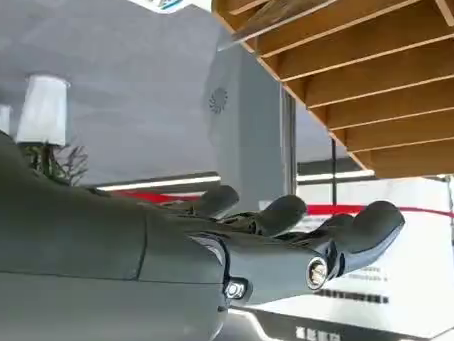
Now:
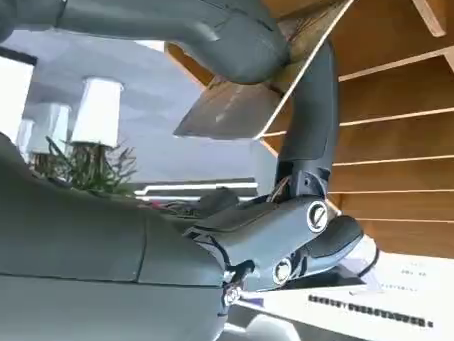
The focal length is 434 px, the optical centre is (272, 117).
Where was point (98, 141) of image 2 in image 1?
[45, 140]
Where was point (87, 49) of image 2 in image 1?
[30, 44]
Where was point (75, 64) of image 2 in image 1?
[17, 62]
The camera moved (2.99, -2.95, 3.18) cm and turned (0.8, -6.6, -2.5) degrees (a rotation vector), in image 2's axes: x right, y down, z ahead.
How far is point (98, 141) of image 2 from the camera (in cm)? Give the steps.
In image 1: (45, 140)
Lens distortion: small
Corrected for the turn = (45, 140) rotated by (-0.8, 6.6, 2.5) degrees = (104, 136)
Disparity in x = 104 - 98 = 6 px, too small to triangulate
Estimated depth: about 271.0 cm
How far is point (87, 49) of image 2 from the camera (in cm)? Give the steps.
In image 1: (30, 44)
Lens distortion: small
Corrected for the turn = (30, 44) rotated by (-0.8, 6.6, 2.5) degrees = (95, 45)
Disparity in x = 95 - 87 = 8 px, too small to triangulate
Estimated depth: about 240.6 cm
